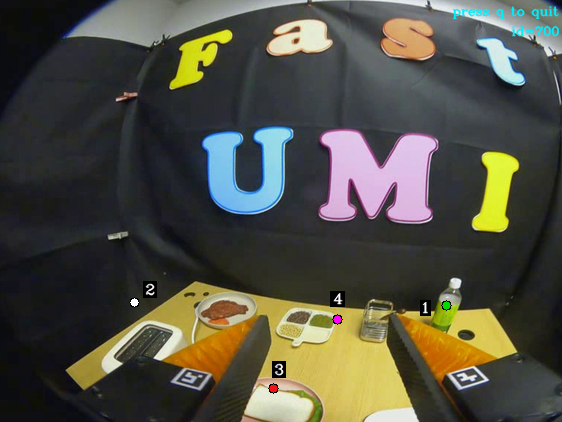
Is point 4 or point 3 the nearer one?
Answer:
Point 3
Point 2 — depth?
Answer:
896 millimetres
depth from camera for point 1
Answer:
459 millimetres
